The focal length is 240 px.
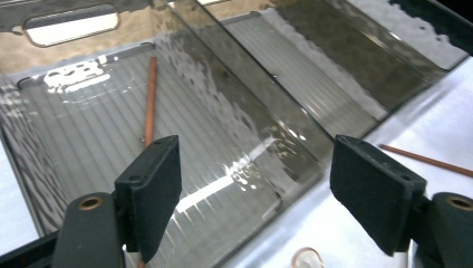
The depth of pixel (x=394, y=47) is 270 millimeters.
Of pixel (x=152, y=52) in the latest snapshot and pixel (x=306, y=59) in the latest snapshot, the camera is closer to pixel (x=152, y=52) in the latest snapshot.
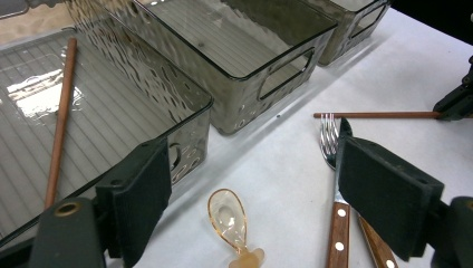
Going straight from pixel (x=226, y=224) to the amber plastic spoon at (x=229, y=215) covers 7 millimeters.
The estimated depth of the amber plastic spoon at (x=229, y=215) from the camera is 197 millimeters.
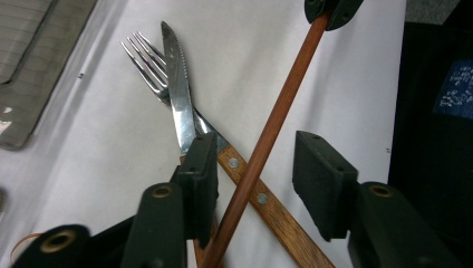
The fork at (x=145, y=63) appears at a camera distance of 182 millimeters.
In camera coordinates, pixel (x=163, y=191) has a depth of 69 millimeters.
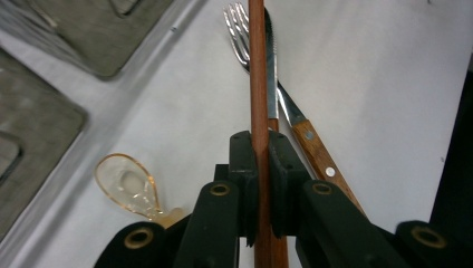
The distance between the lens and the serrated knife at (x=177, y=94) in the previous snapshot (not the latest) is 166 millimeters.
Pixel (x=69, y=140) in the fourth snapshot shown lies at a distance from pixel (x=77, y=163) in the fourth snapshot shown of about 16 millimeters.
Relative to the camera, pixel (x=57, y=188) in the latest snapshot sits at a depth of 155 millimeters.
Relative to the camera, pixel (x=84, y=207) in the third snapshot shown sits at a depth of 156 millimeters.
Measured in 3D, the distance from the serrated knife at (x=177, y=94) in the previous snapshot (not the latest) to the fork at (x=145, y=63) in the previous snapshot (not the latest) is 42 millimeters.
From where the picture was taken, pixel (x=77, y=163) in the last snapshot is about 160 millimeters away.
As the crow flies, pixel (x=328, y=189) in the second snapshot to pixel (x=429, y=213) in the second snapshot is 165 millimeters.
